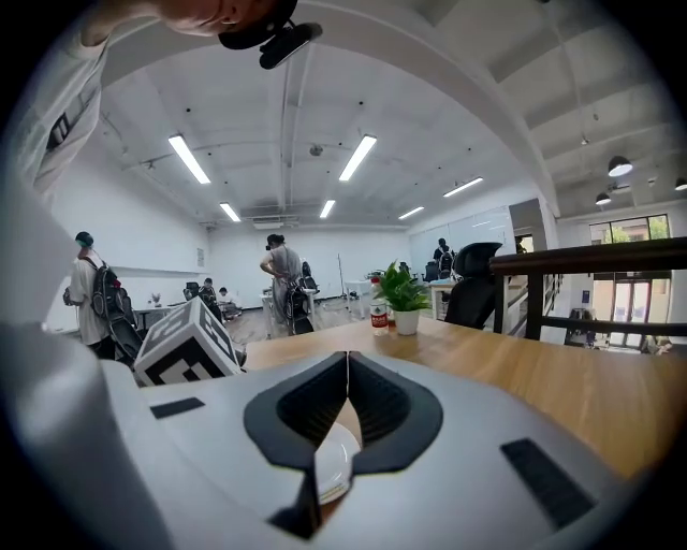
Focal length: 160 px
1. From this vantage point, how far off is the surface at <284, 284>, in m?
2.13 m
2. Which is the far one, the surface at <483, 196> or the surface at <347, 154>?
the surface at <483, 196>
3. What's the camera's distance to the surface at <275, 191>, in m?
4.08 m
